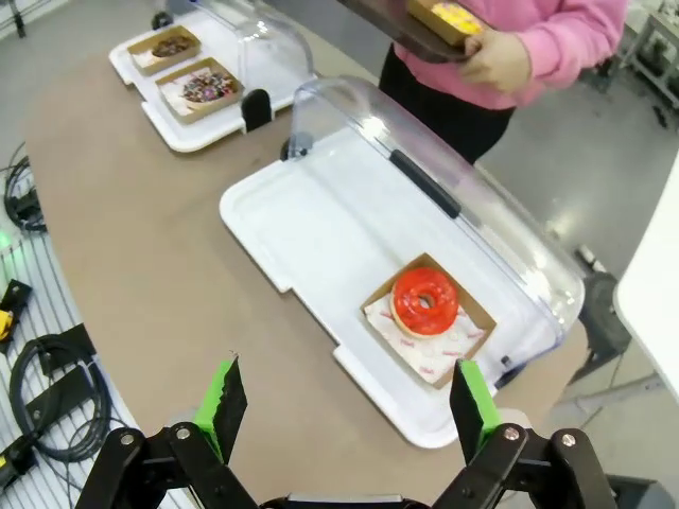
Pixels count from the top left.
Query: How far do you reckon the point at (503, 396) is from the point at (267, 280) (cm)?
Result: 36.1 cm.
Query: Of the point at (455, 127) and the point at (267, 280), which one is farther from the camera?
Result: The point at (455, 127).
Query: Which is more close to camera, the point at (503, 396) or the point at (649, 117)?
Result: The point at (503, 396).
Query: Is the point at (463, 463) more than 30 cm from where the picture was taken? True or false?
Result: True.
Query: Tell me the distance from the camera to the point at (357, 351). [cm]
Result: 47.2 cm.
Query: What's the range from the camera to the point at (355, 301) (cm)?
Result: 50.4 cm.
